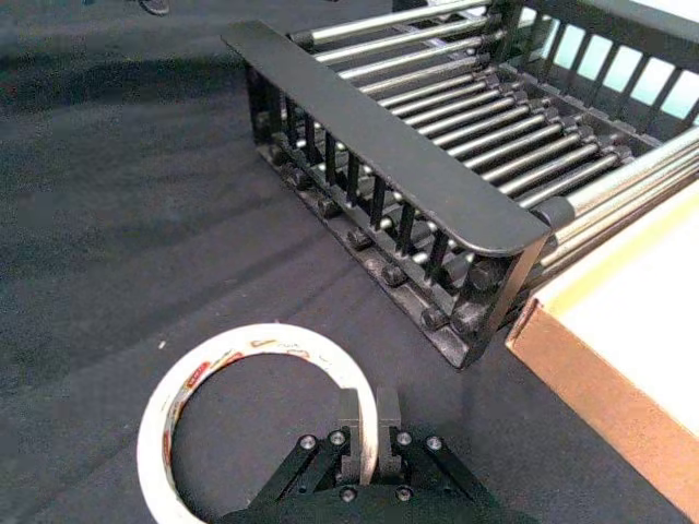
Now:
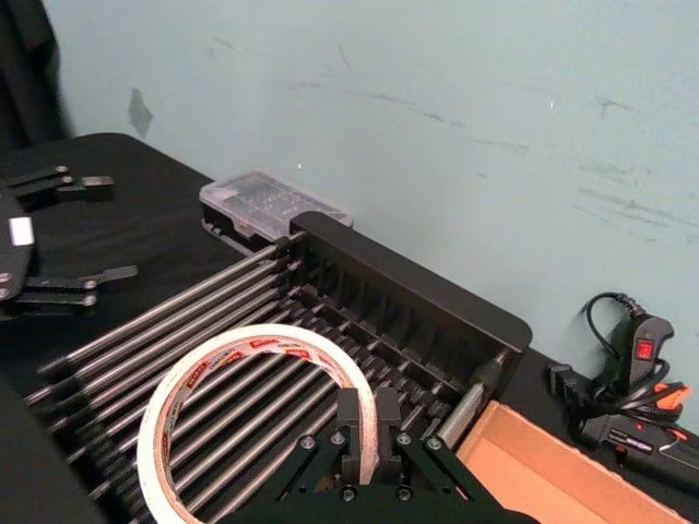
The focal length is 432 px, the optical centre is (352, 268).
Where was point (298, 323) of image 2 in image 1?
[493, 94]
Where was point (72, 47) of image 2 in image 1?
out of view
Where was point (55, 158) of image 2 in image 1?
out of view
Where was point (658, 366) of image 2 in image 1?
out of view
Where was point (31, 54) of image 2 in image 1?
out of view
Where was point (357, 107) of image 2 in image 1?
out of view
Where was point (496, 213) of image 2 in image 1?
out of view
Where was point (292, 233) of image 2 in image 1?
out of view
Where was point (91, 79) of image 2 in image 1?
out of view
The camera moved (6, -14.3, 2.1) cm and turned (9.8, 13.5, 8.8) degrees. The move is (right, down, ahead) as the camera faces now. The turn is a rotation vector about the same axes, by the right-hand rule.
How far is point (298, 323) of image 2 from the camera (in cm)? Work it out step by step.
Same point in image 1: (493, 94)
Lens distortion: small
Corrected for the turn = (493, 94) rotated by (-9.8, -13.5, -8.8) degrees = (362, 170)
Parallax in y = 170 - 323 = -153 px
Pixels from centre = 170 - 268 = -98 px
Depth = (focal length * move down - pixels from centre * move ahead) / parallax = (432 * (-14.3) - (-98) * 2.1) / (-153) = (-6177.6 - (-205.8)) / (-153) = -5971.8 / (-153) = 39.0 cm
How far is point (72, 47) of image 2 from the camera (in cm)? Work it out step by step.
Same point in image 1: out of view, so can't triangulate
Depth ~ 73.1 cm
